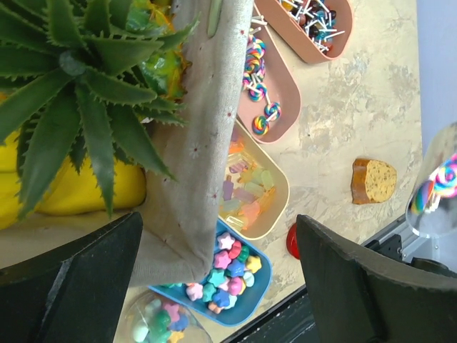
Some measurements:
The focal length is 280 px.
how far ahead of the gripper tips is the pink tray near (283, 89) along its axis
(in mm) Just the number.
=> 262
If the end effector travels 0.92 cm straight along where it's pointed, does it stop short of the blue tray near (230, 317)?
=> Yes.
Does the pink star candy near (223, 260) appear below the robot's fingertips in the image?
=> Yes.
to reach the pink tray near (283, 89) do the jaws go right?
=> Yes.
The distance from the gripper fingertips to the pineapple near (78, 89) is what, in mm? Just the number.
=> 88
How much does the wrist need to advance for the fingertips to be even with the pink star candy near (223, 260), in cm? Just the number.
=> 7.7
